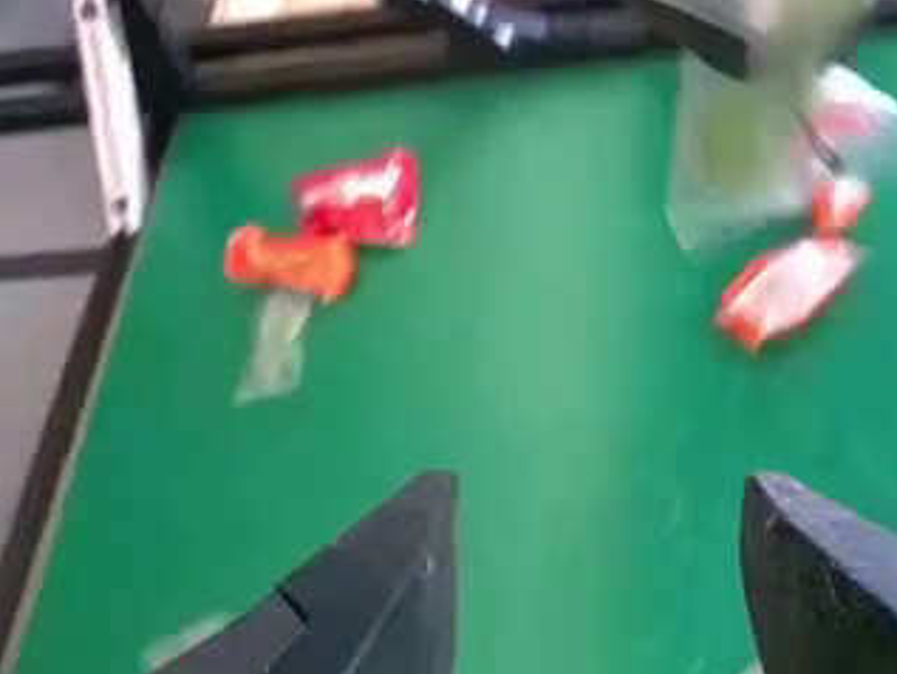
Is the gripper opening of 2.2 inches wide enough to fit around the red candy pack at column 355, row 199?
No.
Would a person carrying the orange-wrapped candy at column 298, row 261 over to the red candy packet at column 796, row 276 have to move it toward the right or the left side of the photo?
Right.
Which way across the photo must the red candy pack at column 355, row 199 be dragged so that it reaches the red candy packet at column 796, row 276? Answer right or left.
Right.
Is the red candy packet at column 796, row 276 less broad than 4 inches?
Yes.
